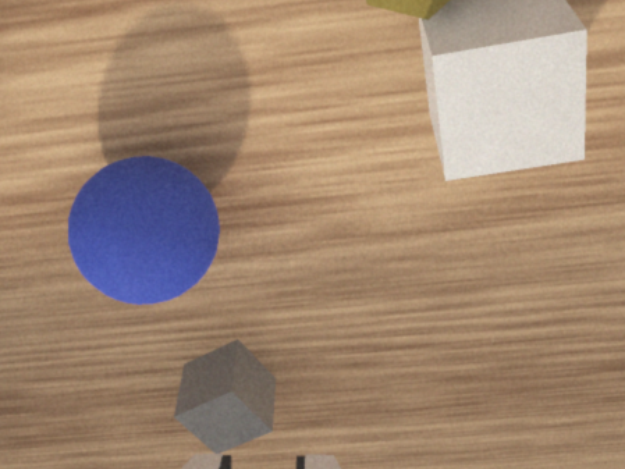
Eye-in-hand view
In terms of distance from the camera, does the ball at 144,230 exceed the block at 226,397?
no
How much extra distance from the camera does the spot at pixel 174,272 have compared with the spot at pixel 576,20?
roughly 3.1 centimeters
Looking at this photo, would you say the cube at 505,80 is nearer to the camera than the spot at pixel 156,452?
yes
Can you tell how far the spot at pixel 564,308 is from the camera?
roughly 25.0 centimeters
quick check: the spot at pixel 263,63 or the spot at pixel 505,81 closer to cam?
the spot at pixel 505,81
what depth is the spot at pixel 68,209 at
roughly 22.7 centimeters
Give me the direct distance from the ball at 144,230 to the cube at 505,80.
roughly 9.2 centimeters
